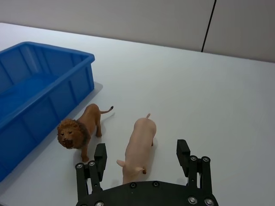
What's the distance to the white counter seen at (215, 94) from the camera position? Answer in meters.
0.341 m
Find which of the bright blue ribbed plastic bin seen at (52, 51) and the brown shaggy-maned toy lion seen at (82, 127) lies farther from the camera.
The bright blue ribbed plastic bin
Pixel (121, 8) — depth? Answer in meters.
0.495 m
